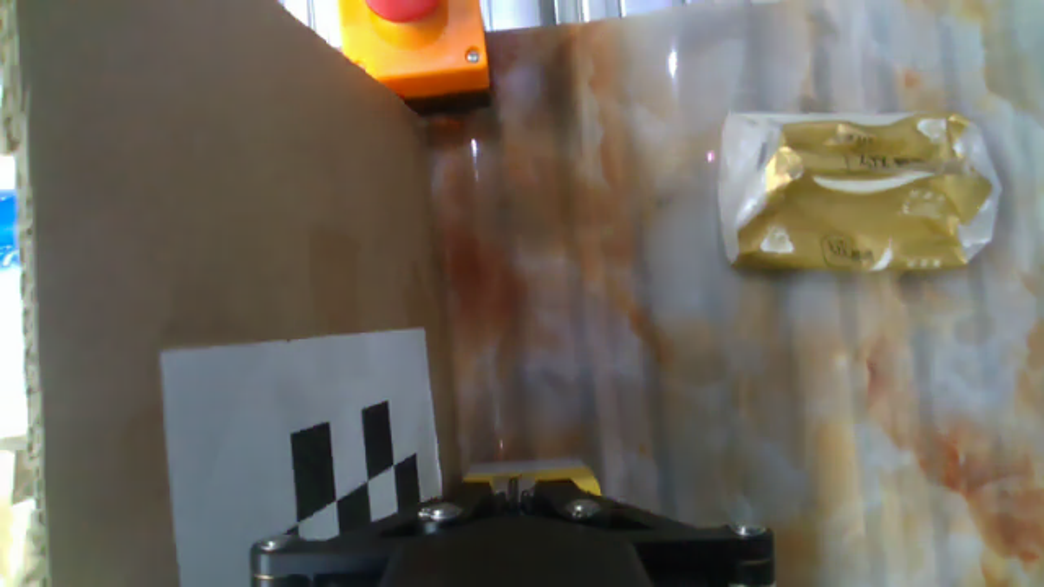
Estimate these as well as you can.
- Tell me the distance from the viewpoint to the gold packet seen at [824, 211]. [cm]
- It's roughly 40.6 centimeters from the lens.
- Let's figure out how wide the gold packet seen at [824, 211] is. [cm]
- Something like 8.6 centimeters.
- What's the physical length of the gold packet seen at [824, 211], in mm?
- Probably 151 millimeters.
